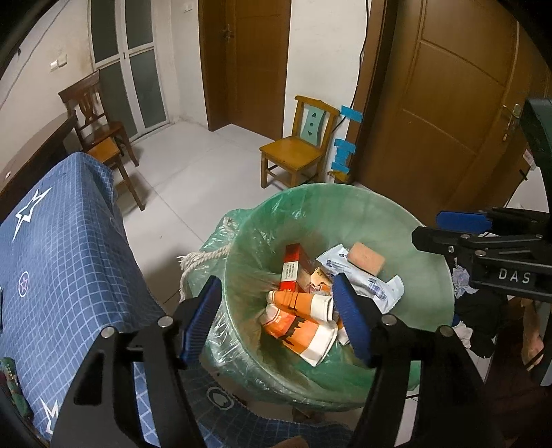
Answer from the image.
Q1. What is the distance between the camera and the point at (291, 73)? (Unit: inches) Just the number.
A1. 37.6

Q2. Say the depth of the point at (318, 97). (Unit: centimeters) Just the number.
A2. 96.7

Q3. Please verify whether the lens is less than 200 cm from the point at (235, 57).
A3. Yep.

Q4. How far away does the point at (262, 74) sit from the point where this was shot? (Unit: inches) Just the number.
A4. 50.5

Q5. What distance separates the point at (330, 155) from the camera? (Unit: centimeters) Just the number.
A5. 114.5

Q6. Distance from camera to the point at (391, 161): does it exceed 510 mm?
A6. Yep.

